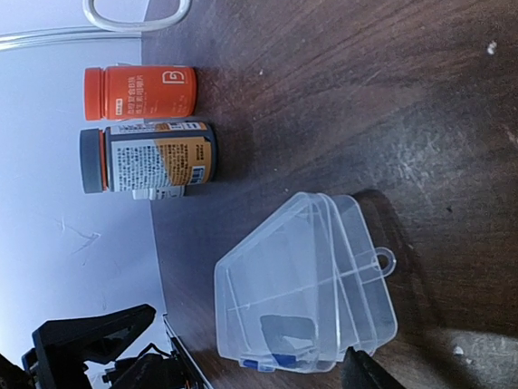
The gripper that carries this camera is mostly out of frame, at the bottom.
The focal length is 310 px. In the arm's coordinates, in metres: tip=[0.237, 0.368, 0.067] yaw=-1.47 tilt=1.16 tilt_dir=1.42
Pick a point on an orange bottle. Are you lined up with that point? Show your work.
Orange bottle: at (122, 92)
Going straight down, the gripper lands at: (370, 326)
Offset right in the picture ≈ -0.208 m
Offset up in the picture ≈ 0.127 m
Picture right, in the arm's axes = (cos(yaw), sin(yaw)) = (cos(-1.47), sin(-1.47)) = (0.101, -0.995)
Picture up, in the arm's axes = (-sin(yaw), cos(yaw)) = (0.995, 0.101)
Move = offset right · picture right + offset up · picture up = -0.208 · (0.101, -0.995) + 0.127 · (0.995, 0.101) = (0.105, 0.220) m
Target = tip + move = (0.237, 0.368) + (0.105, 0.220) = (0.342, 0.588) m
Distance to move = √(0.105² + 0.220²) = 0.244 m
Lined up (within 0.02 m)? 0.244 ≥ 0.02, so no
